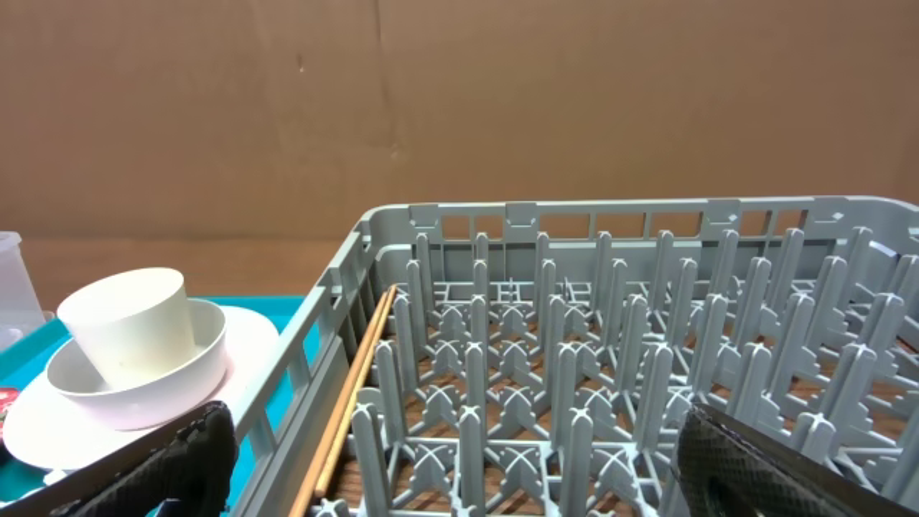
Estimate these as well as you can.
Between the thin wooden stick at (326, 453) and the bowl at (141, 407), which sits farther from the robot's fingertips? -> The bowl
Should the gripper move right or left so that it ends up closer to the large white plate at (55, 438)? -> Left
In which vertical direction, as seen in the image, should the gripper move to get farther from the large white plate at (55, 438)? -> Up
